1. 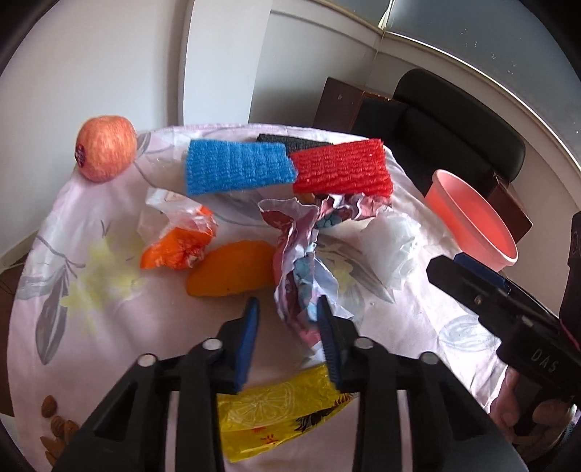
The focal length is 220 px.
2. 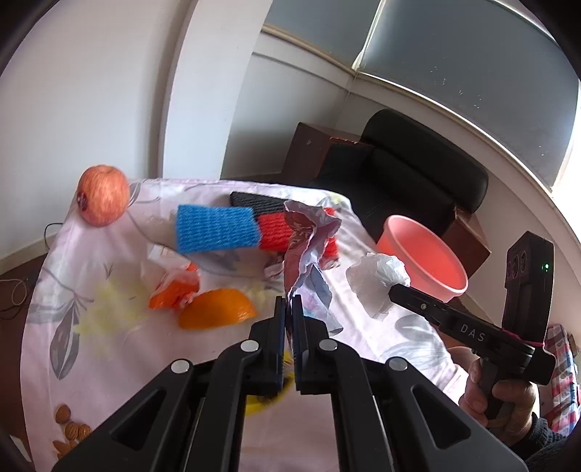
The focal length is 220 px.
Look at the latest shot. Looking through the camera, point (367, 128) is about 1149 mm away.
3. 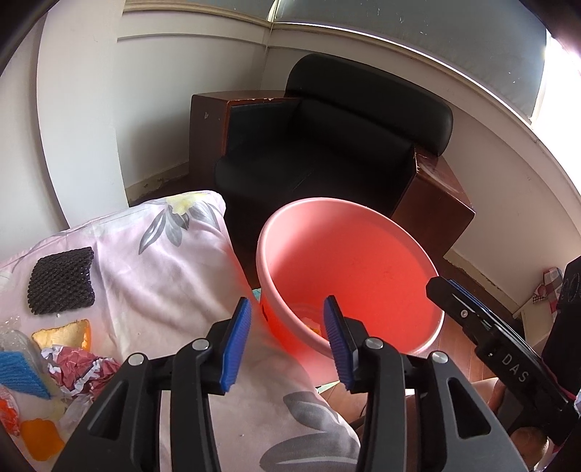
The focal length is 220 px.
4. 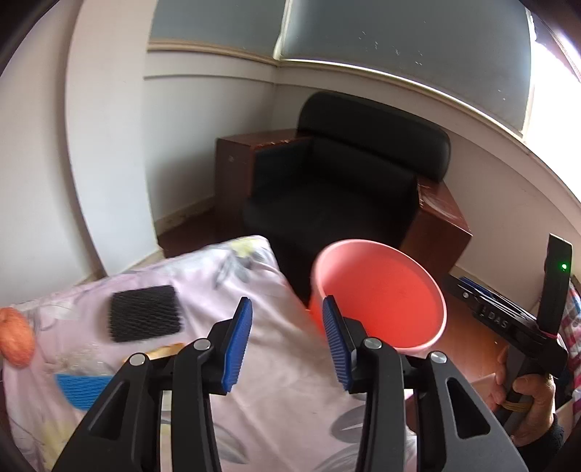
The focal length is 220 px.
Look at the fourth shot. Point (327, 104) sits 992 mm from the camera.
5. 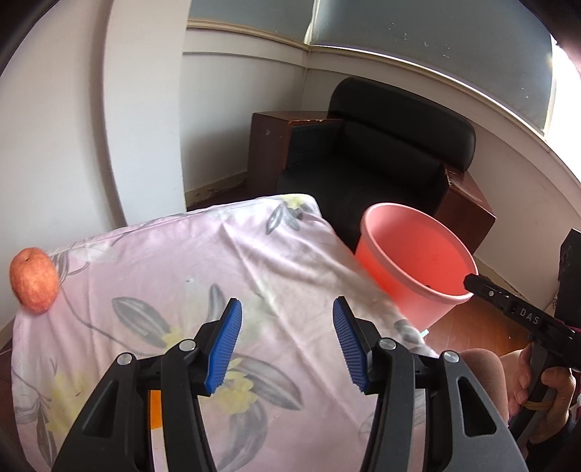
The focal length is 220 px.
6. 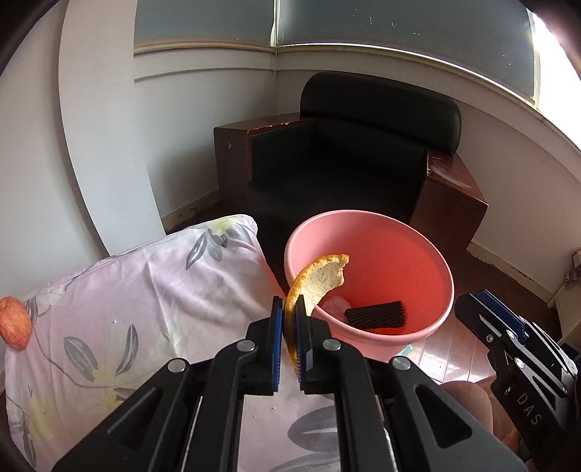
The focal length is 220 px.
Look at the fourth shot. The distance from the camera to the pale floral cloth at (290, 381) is 216 mm.
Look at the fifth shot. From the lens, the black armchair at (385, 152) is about 941 mm away.
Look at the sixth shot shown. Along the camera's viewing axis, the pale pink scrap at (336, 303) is 414 mm out.
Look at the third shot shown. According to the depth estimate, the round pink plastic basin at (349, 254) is 343 mm from the camera.
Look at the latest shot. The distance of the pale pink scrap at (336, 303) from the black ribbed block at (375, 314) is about 99 mm.
